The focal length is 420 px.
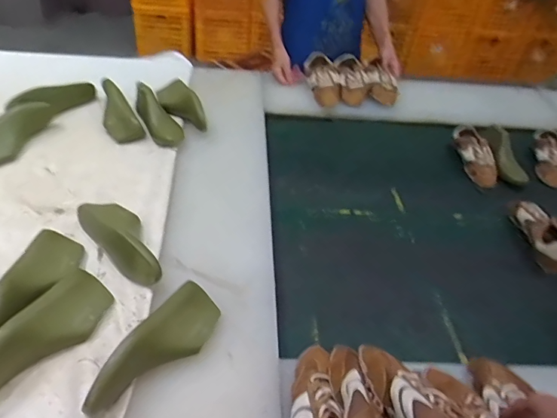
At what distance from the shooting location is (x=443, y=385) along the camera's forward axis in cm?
62.2

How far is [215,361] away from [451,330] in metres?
0.488

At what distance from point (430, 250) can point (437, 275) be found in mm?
82

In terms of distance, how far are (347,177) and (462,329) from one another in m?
0.480

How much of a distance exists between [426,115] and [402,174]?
0.801 meters

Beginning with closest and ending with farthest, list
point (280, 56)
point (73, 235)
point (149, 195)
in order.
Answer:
point (73, 235) < point (149, 195) < point (280, 56)

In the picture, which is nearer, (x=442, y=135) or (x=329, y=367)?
(x=329, y=367)

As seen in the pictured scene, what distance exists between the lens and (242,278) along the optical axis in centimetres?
86.7

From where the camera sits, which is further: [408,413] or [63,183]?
[63,183]

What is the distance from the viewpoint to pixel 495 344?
0.870 m

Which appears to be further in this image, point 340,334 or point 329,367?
point 340,334

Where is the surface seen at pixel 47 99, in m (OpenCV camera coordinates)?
(-0.633, -0.300, 1.123)

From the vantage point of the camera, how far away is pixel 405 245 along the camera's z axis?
1.037m

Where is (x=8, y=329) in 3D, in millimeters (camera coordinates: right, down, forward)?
(-396, 176, 599)

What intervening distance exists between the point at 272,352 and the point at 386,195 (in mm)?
600

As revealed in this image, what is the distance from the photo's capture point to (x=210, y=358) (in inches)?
26.70

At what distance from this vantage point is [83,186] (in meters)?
0.959

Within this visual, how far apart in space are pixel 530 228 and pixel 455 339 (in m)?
0.416

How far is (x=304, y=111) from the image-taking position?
139.3 centimetres

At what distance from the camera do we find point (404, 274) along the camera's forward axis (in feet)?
3.104

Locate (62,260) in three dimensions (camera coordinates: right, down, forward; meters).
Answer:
(-0.388, 0.092, 0.736)

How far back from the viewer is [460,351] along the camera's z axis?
2.724 ft

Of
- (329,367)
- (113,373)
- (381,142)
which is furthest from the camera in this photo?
(381,142)
